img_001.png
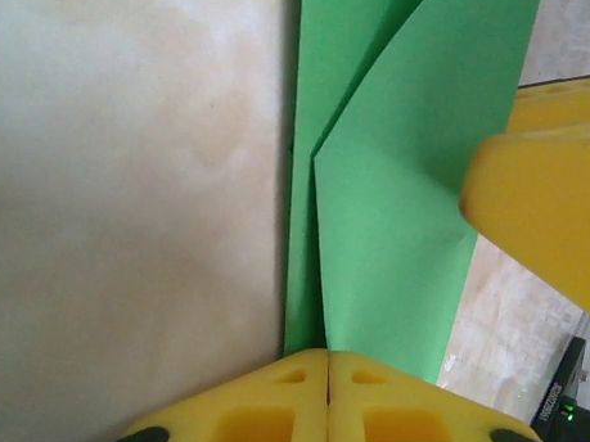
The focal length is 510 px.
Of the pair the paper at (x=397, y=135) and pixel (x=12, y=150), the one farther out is the paper at (x=397, y=135).
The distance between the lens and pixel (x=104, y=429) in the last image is 0.068m.
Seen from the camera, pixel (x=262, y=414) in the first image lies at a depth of 0.074m.
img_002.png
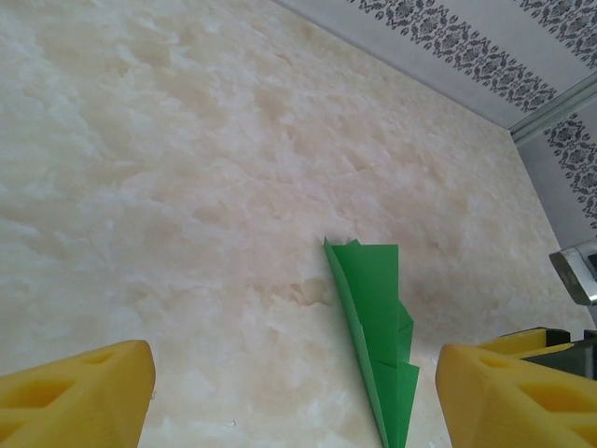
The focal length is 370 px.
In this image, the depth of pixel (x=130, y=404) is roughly 0.083m.
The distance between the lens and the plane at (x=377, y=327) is 0.315m.
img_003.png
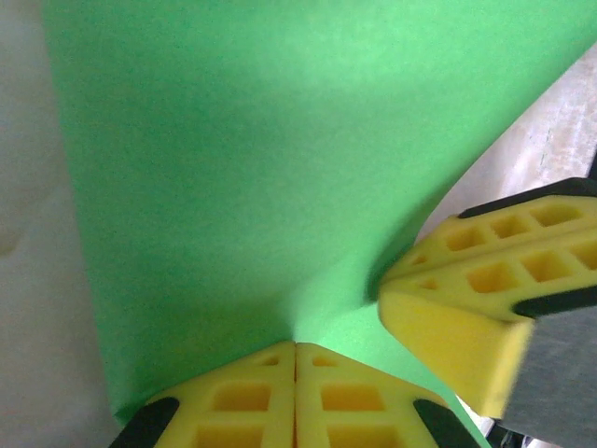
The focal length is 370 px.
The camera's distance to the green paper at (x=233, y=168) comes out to 0.066m.
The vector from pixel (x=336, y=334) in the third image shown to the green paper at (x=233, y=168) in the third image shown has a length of 0.062m.
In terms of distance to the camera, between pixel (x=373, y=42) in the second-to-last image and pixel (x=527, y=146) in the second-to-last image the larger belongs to pixel (x=527, y=146) in the second-to-last image.
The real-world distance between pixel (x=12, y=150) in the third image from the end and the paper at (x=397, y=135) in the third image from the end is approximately 0.064m.
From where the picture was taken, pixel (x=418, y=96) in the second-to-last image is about 0.640m away.
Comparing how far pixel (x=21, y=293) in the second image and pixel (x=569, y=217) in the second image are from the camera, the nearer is pixel (x=21, y=293) in the second image.
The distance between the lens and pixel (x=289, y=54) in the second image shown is 0.484m.
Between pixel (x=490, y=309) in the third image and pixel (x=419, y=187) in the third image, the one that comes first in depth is pixel (x=490, y=309) in the third image.
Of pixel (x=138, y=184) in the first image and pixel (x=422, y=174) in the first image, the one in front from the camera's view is pixel (x=138, y=184) in the first image.
